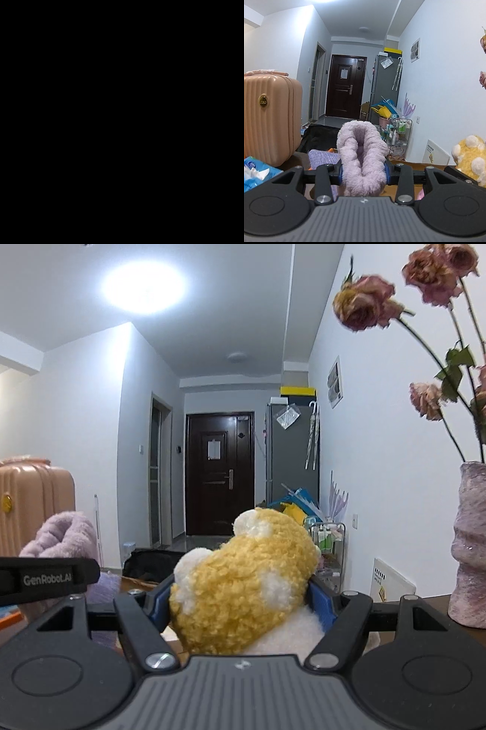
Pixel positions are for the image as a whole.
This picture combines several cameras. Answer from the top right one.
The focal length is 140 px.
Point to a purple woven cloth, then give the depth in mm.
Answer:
(324, 158), 186 mm

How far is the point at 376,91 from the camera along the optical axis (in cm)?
280.3

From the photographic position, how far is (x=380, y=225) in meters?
0.041

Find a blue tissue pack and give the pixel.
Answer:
(248, 175)

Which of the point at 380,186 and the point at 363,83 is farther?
the point at 363,83

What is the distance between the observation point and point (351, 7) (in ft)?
6.929

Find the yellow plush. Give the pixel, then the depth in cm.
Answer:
(475, 160), 11.0 cm

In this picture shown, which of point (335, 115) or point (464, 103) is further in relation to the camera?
point (335, 115)

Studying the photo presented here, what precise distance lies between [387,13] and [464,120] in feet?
8.660

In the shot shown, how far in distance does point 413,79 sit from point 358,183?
2142 millimetres

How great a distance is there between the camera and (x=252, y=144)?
26.5 centimetres

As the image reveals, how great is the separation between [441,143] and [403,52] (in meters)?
2.224

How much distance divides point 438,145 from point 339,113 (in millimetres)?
3845

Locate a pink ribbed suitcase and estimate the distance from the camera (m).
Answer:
(257, 119), 0.253 m

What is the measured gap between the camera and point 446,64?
1050 mm

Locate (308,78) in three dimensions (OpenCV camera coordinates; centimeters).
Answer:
(-126.6, -95.7, 284.2)

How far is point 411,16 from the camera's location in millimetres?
1969

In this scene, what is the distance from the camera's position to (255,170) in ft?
0.590

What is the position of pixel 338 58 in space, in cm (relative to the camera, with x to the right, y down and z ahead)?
(-87.1, -207.9, 421.2)

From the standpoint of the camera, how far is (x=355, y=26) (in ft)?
10.061

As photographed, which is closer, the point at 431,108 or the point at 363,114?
the point at 431,108
